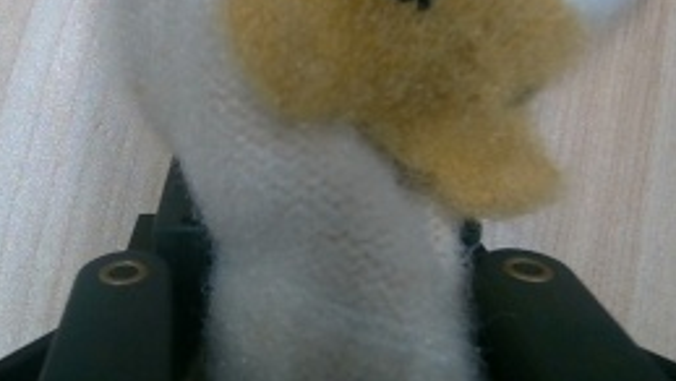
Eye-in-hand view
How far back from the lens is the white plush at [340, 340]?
about 67 mm
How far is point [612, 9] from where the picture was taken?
about 128 mm
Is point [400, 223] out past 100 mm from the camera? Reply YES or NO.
NO
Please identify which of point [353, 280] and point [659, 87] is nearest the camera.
point [353, 280]
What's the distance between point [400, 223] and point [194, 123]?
about 30 mm
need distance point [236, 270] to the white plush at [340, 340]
about 17 mm
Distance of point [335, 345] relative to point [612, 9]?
about 101 mm
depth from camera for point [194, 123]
about 76 mm
